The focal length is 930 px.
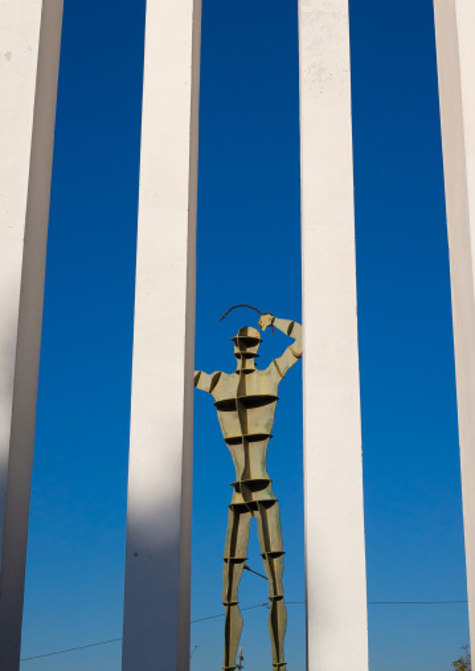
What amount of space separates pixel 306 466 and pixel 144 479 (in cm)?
91

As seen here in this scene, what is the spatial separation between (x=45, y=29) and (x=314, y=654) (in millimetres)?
4392

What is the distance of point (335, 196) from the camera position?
18.5 ft

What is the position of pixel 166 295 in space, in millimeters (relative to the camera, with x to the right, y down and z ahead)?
(-427, -236, 5596)

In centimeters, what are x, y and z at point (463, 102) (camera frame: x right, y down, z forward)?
(135, -138, 559)

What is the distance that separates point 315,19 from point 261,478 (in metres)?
5.01

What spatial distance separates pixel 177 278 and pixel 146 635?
207 centimetres

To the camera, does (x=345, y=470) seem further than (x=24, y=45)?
No

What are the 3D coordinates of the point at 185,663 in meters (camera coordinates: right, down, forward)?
(-0.30, 1.88, 5.28)

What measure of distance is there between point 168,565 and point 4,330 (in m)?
1.70

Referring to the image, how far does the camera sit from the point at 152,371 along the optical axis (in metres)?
5.44

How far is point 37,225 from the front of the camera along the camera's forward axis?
19.8 feet

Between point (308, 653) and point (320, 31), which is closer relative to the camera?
point (308, 653)

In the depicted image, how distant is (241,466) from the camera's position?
9791mm

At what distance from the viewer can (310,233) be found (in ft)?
18.3

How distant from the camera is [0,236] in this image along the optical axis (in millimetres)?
5697

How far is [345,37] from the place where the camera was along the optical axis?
6.07 m

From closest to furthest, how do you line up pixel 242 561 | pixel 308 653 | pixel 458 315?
pixel 308 653, pixel 458 315, pixel 242 561

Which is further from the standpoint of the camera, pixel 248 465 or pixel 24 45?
pixel 248 465

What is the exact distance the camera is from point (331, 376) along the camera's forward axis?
5.24m

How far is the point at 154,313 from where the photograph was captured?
557 cm

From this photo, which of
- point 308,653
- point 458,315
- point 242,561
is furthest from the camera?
point 242,561

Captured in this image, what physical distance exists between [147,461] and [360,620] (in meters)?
1.46
